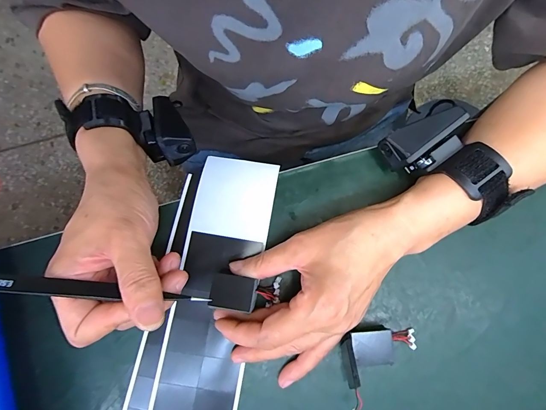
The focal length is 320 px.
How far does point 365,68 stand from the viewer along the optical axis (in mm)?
256

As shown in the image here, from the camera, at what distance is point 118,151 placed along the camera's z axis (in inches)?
9.64

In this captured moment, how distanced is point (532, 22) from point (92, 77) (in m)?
0.34

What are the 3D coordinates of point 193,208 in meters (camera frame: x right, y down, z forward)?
(-0.066, 0.003, 0.275)

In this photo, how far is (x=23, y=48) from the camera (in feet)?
3.77

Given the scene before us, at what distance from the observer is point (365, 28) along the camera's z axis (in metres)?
0.22

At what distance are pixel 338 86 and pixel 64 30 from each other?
0.25 metres

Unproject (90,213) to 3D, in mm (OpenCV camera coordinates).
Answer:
(-118, 5, 215)

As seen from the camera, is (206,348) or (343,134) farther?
(343,134)

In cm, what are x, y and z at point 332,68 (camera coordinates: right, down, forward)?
(4.9, -11.0, 25.7)

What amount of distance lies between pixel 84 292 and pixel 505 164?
28.9 centimetres

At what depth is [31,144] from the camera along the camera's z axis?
1.08m

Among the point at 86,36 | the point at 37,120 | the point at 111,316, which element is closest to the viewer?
the point at 111,316

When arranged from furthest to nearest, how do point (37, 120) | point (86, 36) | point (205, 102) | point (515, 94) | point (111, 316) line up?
point (37, 120) → point (205, 102) → point (86, 36) → point (515, 94) → point (111, 316)

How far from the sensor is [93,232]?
0.691 feet

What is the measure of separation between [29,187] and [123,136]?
40.26 inches

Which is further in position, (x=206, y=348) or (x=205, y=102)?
(x=205, y=102)

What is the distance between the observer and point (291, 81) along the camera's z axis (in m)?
0.28

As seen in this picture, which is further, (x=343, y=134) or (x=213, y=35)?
(x=343, y=134)

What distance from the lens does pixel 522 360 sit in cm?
24.2

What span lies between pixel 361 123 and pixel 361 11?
0.742 feet

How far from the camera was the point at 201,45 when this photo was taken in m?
0.25

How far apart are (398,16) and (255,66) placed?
0.11 m
